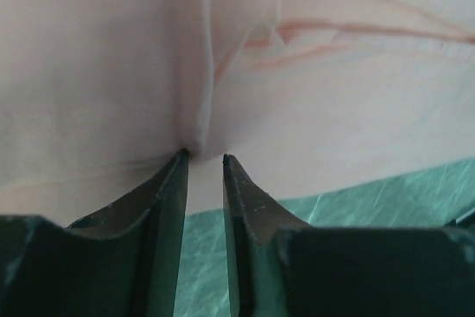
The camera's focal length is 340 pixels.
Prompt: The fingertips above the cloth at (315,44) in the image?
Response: No.

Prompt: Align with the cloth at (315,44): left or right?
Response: Right!

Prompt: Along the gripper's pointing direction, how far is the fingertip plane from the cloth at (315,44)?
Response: Approx. 5 cm.

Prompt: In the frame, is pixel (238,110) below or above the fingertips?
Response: Above.

